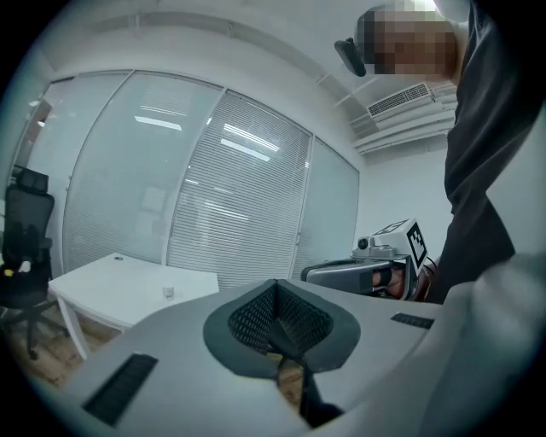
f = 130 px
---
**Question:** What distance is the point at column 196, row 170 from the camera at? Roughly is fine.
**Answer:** 841 mm

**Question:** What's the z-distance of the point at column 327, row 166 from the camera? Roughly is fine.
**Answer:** 1439 mm

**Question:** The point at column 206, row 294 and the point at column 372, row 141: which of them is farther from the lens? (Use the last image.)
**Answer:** The point at column 372, row 141

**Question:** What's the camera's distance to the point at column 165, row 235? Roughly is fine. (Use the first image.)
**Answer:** 727 mm

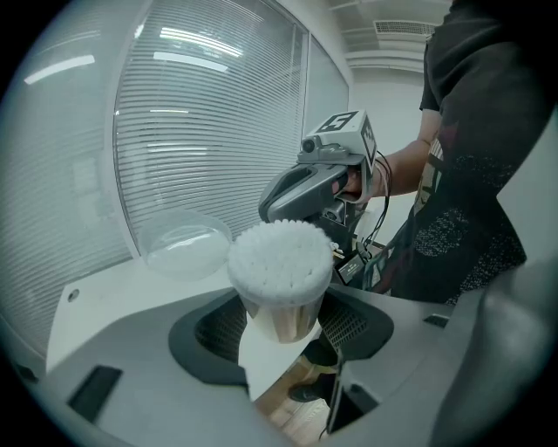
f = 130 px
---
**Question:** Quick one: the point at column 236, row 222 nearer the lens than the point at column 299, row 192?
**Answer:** No

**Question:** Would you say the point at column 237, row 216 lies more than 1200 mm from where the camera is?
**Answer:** No

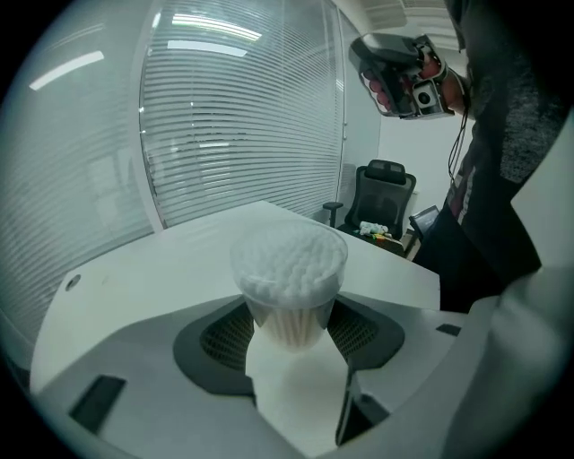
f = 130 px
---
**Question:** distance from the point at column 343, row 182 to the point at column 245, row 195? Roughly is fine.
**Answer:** 823 mm

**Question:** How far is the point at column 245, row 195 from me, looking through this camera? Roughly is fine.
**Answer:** 524 mm

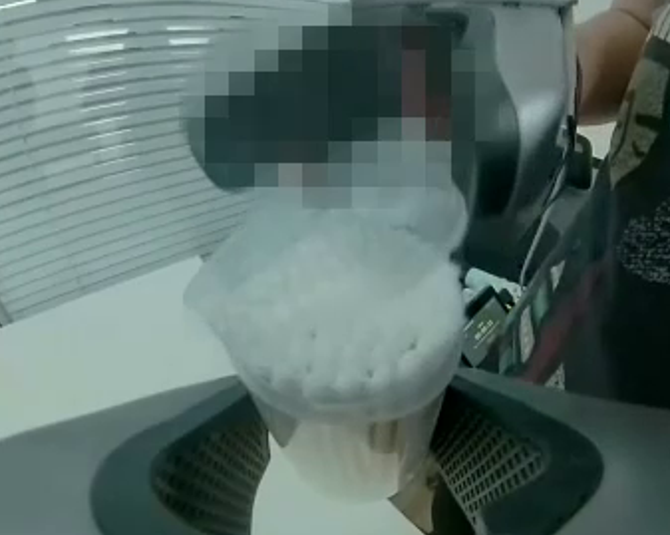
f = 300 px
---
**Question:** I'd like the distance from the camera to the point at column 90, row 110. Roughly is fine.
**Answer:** 325 mm

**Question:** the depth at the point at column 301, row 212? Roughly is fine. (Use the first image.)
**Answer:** 1247 mm

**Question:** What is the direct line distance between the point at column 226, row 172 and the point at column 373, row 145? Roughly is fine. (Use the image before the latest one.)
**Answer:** 1635 mm

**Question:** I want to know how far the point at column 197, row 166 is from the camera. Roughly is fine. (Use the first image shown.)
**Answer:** 842 mm

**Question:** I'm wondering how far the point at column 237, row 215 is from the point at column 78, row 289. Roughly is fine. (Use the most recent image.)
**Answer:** 324 mm

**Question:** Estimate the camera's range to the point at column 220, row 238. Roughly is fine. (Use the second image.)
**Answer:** 567 mm

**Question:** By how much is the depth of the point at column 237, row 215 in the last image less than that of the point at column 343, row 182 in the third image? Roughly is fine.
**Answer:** 440 mm

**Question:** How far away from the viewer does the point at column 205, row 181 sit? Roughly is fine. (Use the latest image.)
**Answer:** 499 mm

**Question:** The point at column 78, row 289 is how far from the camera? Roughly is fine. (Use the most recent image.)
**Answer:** 439 mm

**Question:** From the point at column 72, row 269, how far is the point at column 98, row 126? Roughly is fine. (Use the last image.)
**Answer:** 243 mm

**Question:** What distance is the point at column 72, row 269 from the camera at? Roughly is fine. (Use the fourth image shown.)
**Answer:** 418 mm

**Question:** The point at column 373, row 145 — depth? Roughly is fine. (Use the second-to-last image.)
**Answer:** 1252 mm

